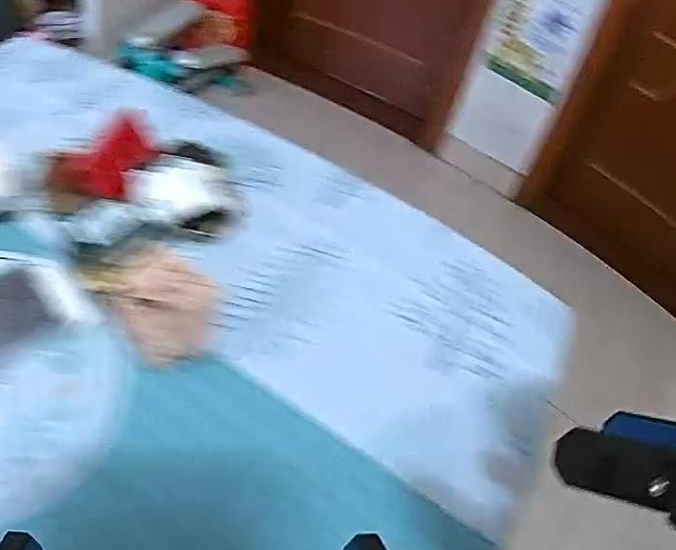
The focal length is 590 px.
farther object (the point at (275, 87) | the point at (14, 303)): point at (275, 87)
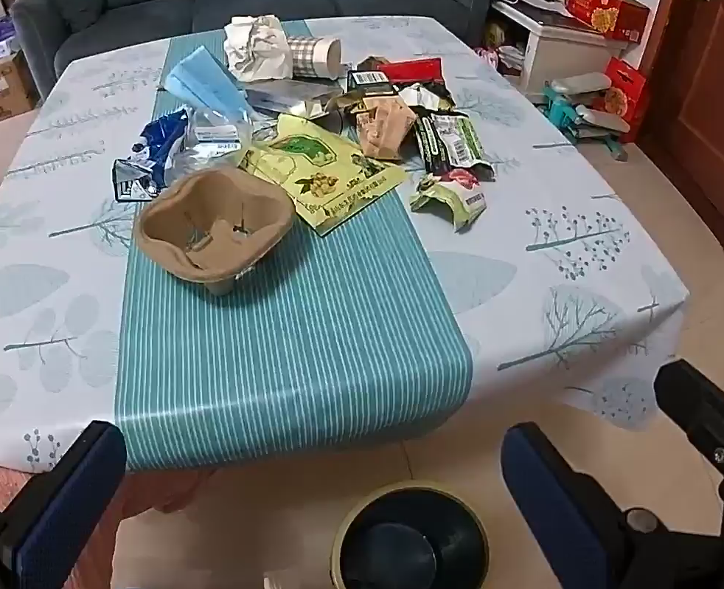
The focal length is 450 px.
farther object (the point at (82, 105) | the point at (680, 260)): point at (680, 260)
